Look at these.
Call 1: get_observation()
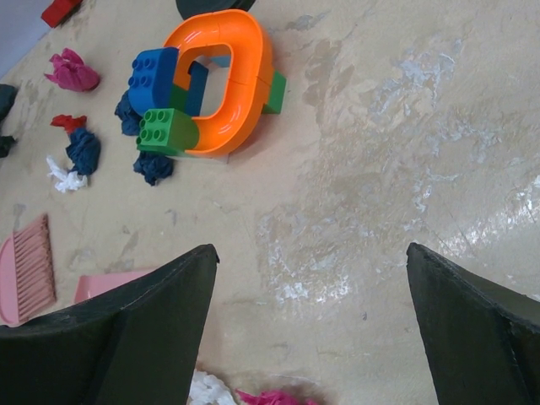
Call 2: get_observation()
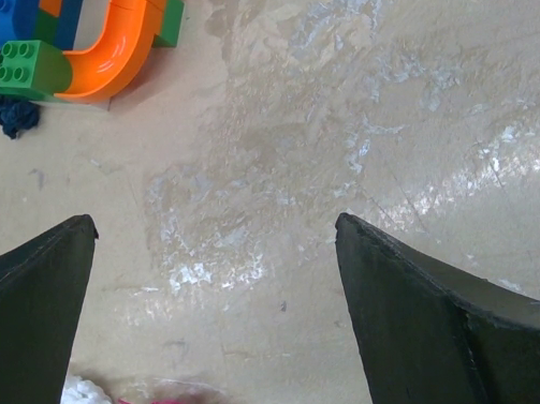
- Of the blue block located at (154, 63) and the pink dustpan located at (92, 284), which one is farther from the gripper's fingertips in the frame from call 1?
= pink dustpan
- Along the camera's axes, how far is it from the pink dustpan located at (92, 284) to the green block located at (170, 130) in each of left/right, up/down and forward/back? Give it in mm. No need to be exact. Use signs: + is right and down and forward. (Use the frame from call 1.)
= [+126, -147, -105]
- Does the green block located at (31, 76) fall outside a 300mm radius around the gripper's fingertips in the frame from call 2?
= No.
